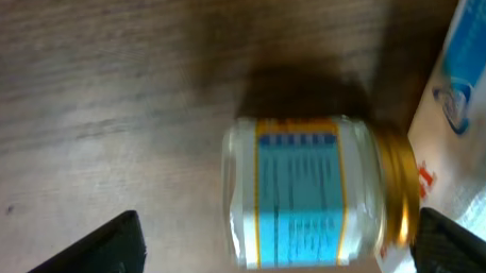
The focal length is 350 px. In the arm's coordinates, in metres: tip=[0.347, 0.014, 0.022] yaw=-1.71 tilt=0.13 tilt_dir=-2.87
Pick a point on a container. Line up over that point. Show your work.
Container: at (321, 199)
Where the gripper would land: (279, 228)
Offset right in the picture ≈ 0.010 m
Offset up in the picture ≈ 0.015 m
Picture right, in the arm's axes = (cos(yaw), sin(yaw)) = (cos(-1.71), sin(-1.71)) = (-0.139, -0.990)
Picture up, in the arm's axes = (-sin(yaw), cos(yaw)) = (0.990, -0.139)
Move = offset right × picture right + offset up × picture up = 0.010 × (-0.139, -0.990) + 0.015 × (0.990, -0.139) = (0.013, -0.012) m
New position = tip + move = (0.347, 0.014) + (0.013, -0.012) = (0.360, 0.002) m
Length of the move = √(0.013² + (-0.012)²) = 0.018 m
Lined up already (within 0.02 m)? 0.018 < 0.02, so yes
